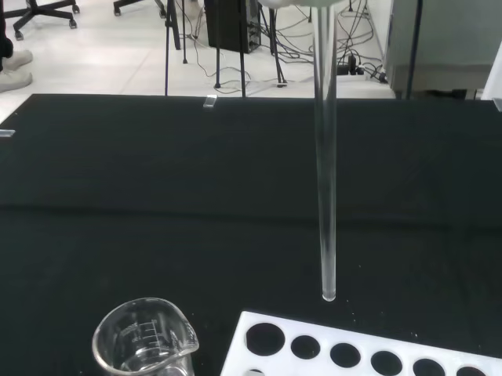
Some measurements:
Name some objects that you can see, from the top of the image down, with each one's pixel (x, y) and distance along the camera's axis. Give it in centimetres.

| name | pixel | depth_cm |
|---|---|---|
| black computer tower | [228, 17] | 266.8 |
| white shoe | [19, 59] | 278.0 |
| black power strip | [351, 68] | 260.1 |
| white shoe | [9, 80] | 263.3 |
| black tripod | [281, 82] | 255.8 |
| glass beaker | [144, 336] | 39.9 |

